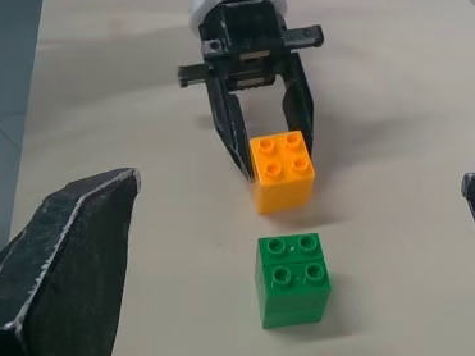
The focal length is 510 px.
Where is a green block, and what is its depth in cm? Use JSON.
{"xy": [291, 268], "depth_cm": 23.5}
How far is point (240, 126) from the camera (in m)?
0.300
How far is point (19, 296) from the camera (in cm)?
5.9
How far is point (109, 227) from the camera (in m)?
0.084
